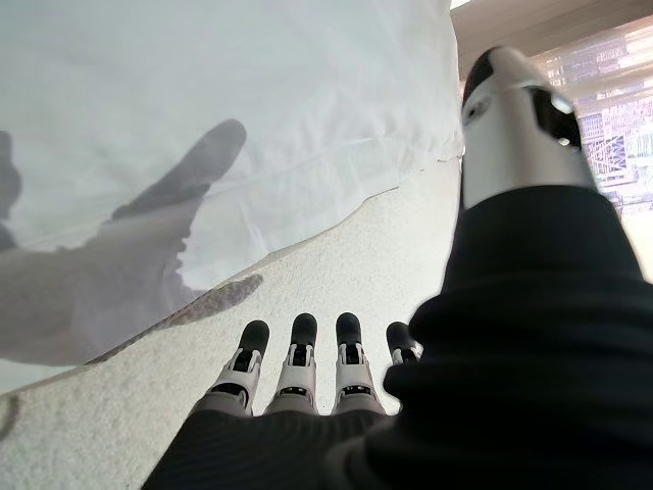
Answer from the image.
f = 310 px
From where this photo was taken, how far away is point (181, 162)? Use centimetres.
Approximately 14.8 centimetres
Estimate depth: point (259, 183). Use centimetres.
Approximately 18.6 centimetres
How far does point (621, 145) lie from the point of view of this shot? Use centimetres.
Approximately 154.2 centimetres
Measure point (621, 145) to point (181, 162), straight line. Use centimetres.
Approximately 214.0 centimetres
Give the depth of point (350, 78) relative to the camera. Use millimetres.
Approximately 250 millimetres
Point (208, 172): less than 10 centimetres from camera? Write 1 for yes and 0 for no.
0
